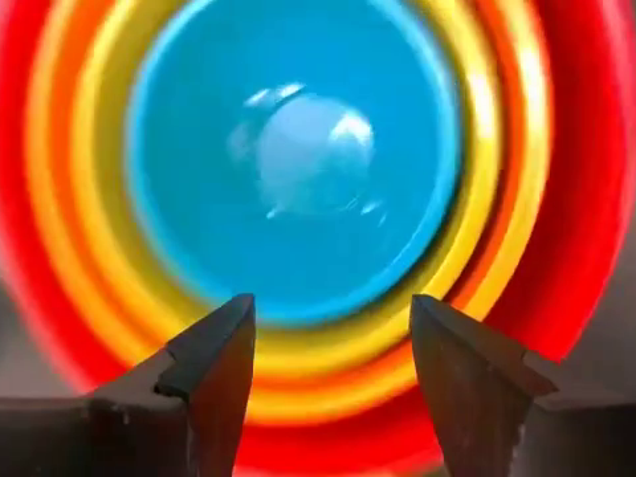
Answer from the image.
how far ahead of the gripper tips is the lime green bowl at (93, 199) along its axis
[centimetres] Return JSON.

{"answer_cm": 11.8}

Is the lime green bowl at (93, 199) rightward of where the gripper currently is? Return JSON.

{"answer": false}

